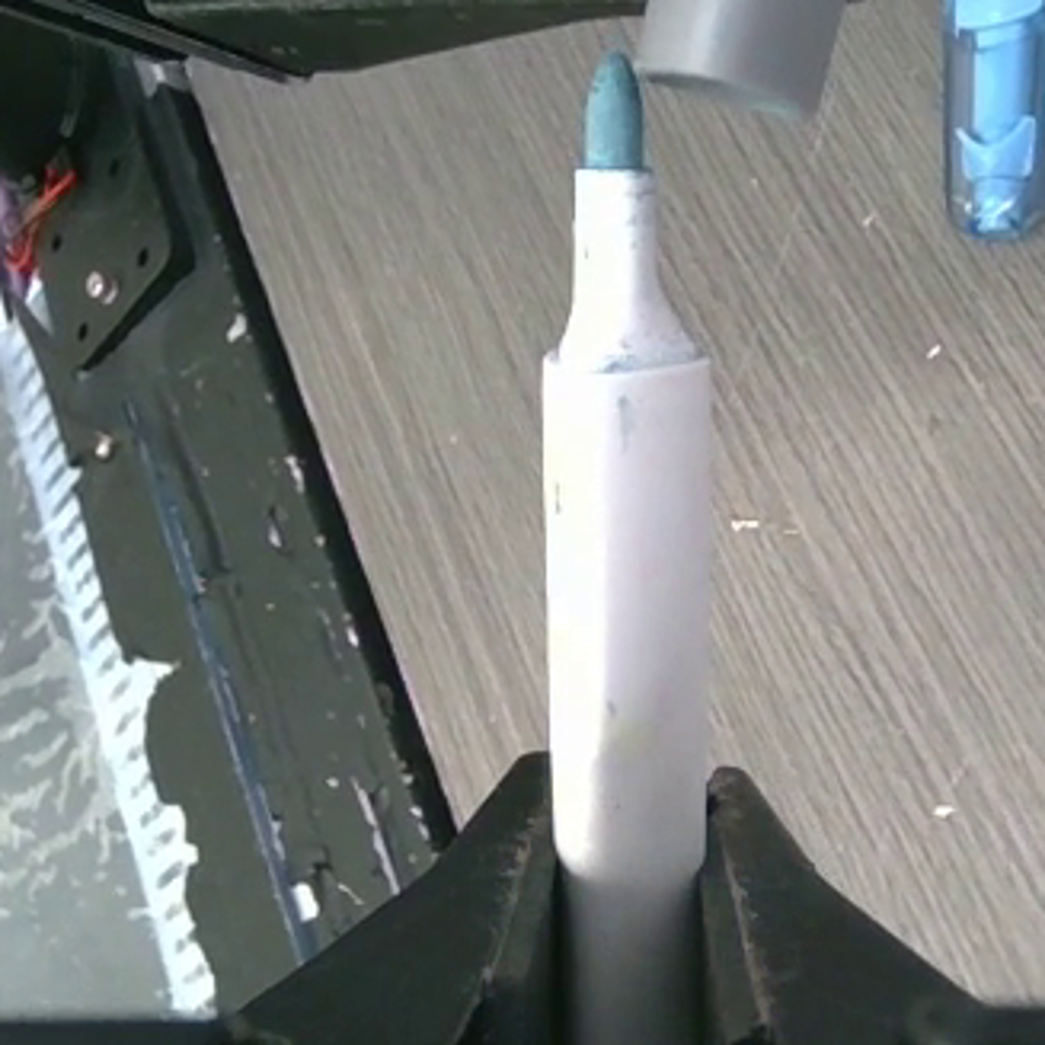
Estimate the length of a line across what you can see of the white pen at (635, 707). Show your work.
True span: about 1.2 cm
Endpoints: (551, 707), (707, 707)
Span in pixels = 707 - 551 = 156 px
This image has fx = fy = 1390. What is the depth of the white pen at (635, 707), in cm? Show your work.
Distance from the camera = focal length * true span / span in pixels = 1390 * 1.2 / 156 = 10.7 cm
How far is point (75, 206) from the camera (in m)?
0.480
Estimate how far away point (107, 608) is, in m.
0.463
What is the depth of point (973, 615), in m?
0.279
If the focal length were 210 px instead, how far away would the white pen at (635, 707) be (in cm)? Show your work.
Distance from the camera = focal length * true span / span in pixels = 210 * 1.2 / 156 = 1.6 cm
